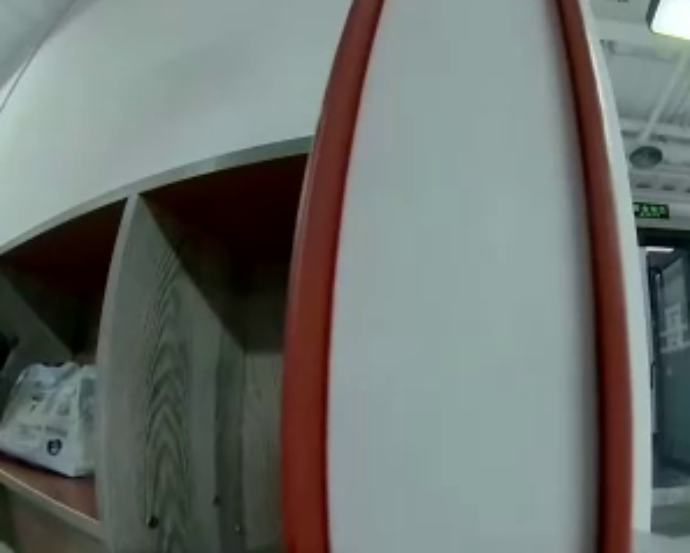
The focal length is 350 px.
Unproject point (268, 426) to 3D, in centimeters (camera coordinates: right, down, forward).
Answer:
(-6.9, 12.1, 29.1)

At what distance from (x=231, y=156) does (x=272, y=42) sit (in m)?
0.36

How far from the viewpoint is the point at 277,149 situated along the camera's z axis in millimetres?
199

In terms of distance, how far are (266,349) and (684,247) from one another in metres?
3.56

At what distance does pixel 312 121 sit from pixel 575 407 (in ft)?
1.27

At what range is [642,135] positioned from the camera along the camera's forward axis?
5.039ft

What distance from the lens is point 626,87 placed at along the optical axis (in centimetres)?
145.8

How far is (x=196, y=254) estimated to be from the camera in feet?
0.92

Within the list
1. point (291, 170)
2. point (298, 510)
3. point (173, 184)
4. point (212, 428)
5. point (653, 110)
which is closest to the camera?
point (298, 510)

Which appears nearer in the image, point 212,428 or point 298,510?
point 298,510

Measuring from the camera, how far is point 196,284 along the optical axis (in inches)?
11.01

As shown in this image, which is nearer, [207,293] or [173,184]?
[173,184]

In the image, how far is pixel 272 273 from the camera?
333 mm

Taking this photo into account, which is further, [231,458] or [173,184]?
[231,458]

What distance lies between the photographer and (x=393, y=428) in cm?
6.1

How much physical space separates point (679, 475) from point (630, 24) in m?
3.37

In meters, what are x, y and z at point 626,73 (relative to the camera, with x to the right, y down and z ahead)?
(1.369, -1.193, 1.388)

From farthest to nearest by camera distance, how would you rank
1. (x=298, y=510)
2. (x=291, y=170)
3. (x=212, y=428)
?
(x=212, y=428), (x=291, y=170), (x=298, y=510)

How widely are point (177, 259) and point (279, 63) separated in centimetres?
31.0

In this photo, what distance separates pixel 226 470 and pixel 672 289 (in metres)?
3.64

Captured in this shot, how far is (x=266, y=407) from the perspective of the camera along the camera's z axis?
297mm

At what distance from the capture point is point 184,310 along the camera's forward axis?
0.879 ft

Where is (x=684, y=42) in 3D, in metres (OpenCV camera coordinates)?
(1.322, -1.139, 0.949)
